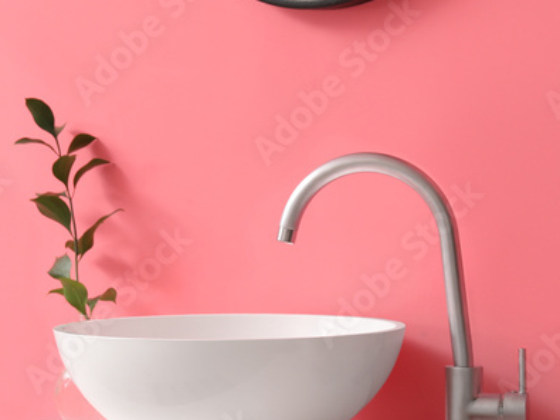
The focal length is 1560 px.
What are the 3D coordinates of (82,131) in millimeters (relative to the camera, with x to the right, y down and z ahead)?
(-306, -122, 2423)

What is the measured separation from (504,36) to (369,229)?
12.6 inches

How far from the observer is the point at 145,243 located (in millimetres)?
2358

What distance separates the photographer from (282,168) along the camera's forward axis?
7.30ft

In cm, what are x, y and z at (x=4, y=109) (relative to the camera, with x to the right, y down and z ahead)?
(-44, -16, 250)

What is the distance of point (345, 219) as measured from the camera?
7.13 ft

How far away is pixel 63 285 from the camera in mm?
2316

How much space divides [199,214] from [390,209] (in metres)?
0.32

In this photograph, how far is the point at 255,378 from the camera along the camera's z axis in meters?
1.82

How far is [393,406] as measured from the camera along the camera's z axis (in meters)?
2.13

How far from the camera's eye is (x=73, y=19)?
2.43 meters

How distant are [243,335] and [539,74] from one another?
0.54 metres

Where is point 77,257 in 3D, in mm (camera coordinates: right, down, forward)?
(-307, 72, 2352)

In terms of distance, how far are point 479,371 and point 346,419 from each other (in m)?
0.18

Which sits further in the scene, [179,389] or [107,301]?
[107,301]

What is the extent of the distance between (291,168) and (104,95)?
0.36 meters

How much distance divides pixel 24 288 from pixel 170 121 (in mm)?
384

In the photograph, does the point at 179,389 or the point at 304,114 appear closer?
the point at 179,389

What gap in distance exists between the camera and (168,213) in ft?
7.66

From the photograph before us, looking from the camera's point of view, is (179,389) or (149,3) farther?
(149,3)

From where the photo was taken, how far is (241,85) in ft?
7.44
